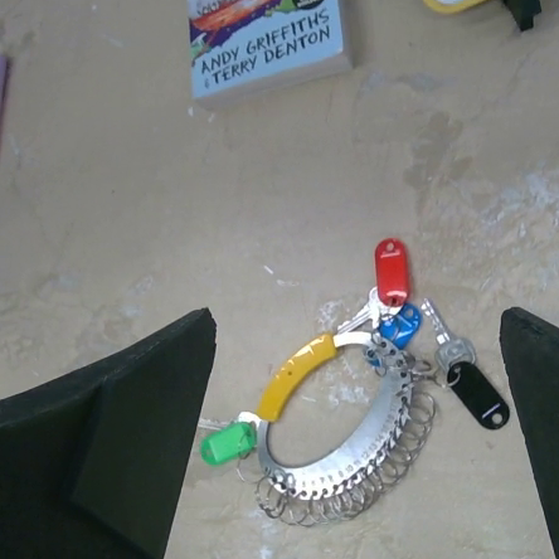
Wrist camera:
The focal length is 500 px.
If the arm is centered on the red-headed key at 390,252 and needs to be centered on the green key at 234,441, does it move right or left in the camera view?
a) right
b) left
Answer:
b)
Which side edge of the image is the black key tag at 466,380 not nearer to than the green key at 234,441, right or left?
a) left
b) right
Answer:
a)
Turned upside down by a half turn, would the image show the red-headed key at 390,252 in its right half?
a) no
b) yes
Answer:
a)
To slide the black key tag at 466,380 to the nearest side edge of the photo, which way should it move, right or left?
a) right
b) left
Answer:
a)
